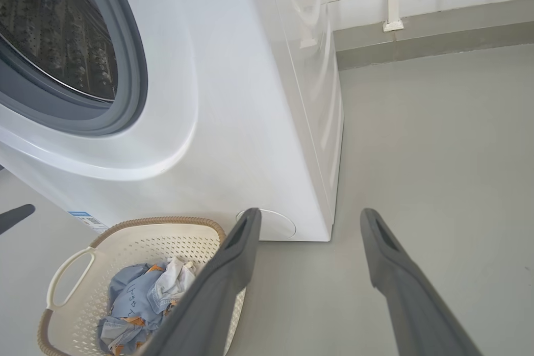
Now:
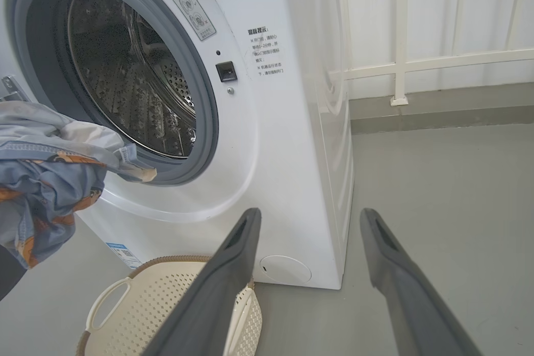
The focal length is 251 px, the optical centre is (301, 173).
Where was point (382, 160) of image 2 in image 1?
[374, 96]
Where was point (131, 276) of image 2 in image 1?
[93, 245]
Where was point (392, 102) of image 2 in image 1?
[385, 27]
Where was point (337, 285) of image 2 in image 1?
[325, 237]
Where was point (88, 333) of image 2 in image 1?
[50, 311]
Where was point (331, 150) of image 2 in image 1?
[305, 72]
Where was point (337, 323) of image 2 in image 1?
[328, 276]
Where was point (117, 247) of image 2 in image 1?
[81, 215]
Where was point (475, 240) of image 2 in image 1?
[481, 177]
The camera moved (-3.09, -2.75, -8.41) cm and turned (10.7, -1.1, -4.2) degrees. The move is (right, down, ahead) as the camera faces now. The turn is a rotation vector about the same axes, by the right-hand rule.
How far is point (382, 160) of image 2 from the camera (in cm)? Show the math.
Match in image 1: (374, 96)
Lens distortion: small
Corrected for the turn = (374, 96) rotated by (-10.7, 1.1, 4.2) degrees = (380, 150)
Disparity in y = 150 − 160 = -10 px
Pixels from centre = 150 − 173 = -23 px
Depth = (focal length × move down − pixels from centre × move ahead) ÷ disparity = (251 × (-2.75) − (-23) × (-8.41)) ÷ (-10) = (-690.25 − 193.43) ÷ (-10) = -883.68 ÷ (-10) = 88.4 cm
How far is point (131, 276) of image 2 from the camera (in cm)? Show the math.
Match in image 1: (93, 245)
Lens distortion: too large to triangulate
Depth by eye ≈ 49.8 cm
